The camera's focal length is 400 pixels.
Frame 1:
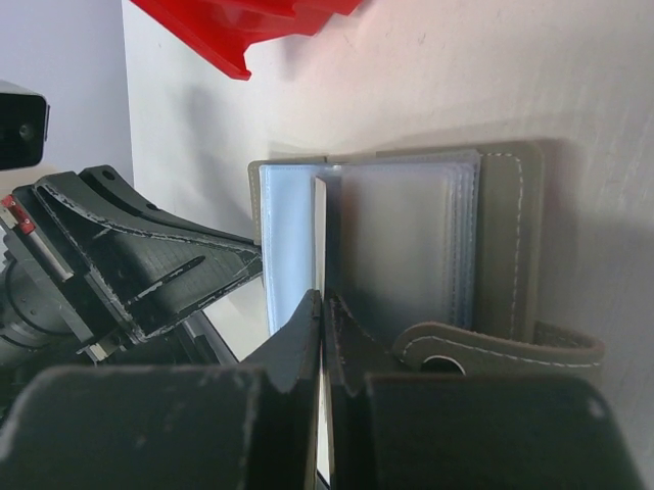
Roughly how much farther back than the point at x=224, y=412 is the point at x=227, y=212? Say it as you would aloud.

Twenty-five centimetres

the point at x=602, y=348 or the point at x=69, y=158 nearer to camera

The point at x=602, y=348

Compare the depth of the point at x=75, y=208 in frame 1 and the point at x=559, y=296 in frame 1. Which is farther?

The point at x=75, y=208 in frame 1

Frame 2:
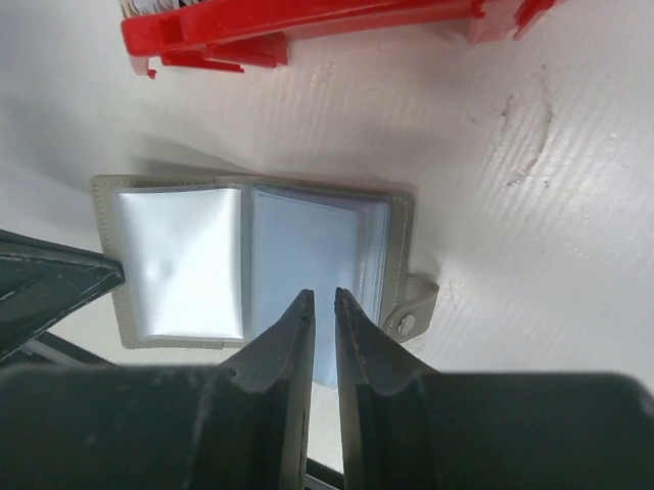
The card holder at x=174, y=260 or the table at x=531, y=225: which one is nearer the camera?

The table

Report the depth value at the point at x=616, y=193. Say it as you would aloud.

Sixteen centimetres

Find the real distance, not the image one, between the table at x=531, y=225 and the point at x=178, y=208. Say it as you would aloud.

Seventeen centimetres

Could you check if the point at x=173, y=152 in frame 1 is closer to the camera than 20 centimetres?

Nope

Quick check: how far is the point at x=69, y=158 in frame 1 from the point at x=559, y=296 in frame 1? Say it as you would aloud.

Sixty-five centimetres

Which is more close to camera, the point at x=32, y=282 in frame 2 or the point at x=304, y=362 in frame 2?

The point at x=304, y=362 in frame 2

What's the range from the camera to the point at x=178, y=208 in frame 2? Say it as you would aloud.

Twenty-one centimetres

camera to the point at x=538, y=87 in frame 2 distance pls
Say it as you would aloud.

Sixteen centimetres

